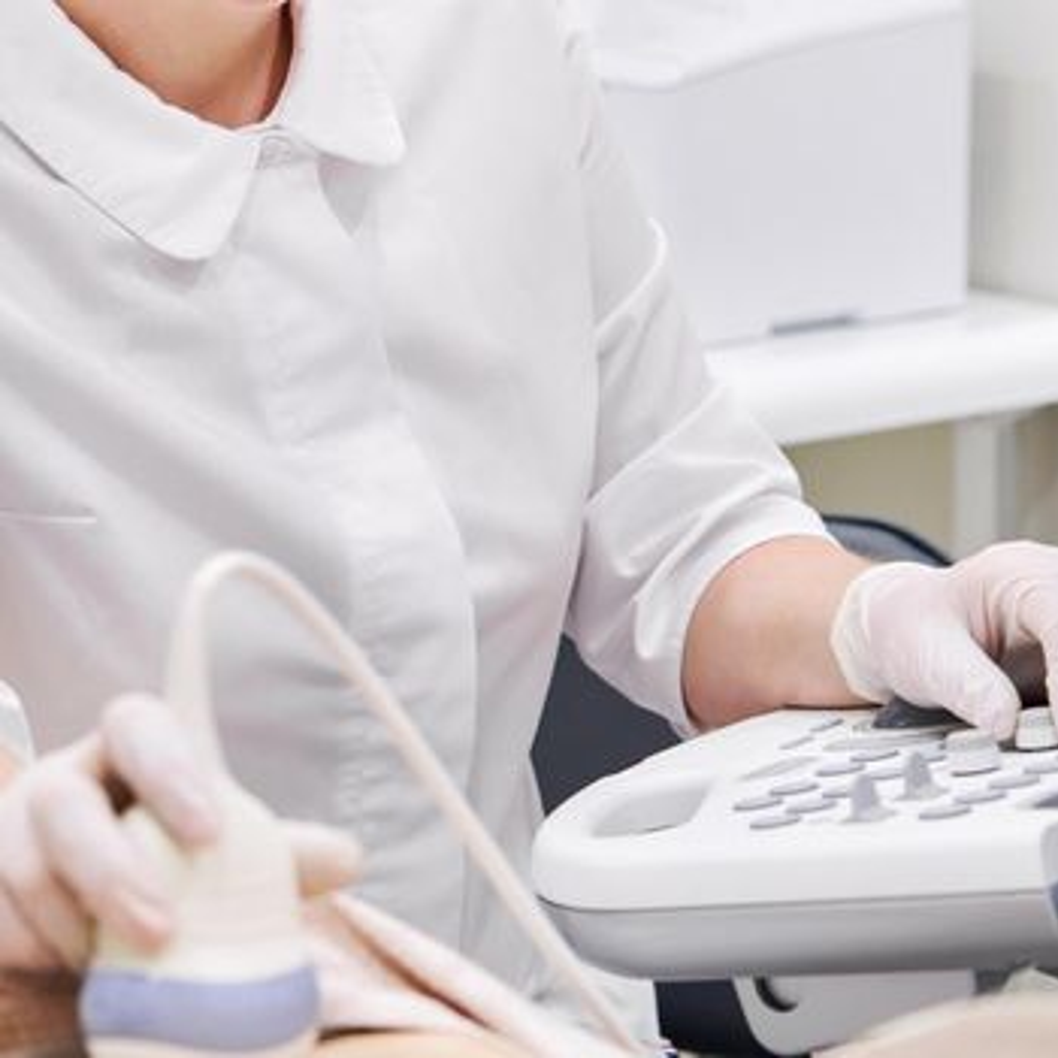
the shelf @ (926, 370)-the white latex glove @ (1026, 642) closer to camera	white latex glove
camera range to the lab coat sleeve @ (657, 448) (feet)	7.8
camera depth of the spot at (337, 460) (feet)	7.2
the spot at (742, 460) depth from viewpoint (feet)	7.8
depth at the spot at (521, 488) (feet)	7.5
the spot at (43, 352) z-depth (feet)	7.0
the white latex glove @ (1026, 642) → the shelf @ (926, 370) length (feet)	3.3
